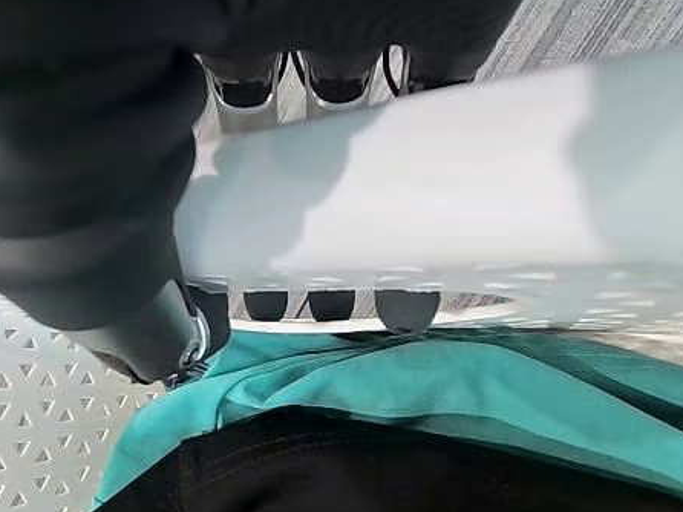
Tell me the distance from the camera to pixel column 630, row 265. In inches, please.
Answer: 2.7 inches
Is pixel column 242, row 399 further back in the scene than pixel column 267, row 505? Yes or no?
Answer: yes
I want to know how far pixel column 602, row 143 is from the camera. In inches, please.
Answer: 2.5 inches
Depth reading at pixel column 443, row 32 in inches?
Answer: 2.8 inches
which is nearer, pixel column 49, row 494 or pixel column 579, row 443
Answer: pixel column 579, row 443
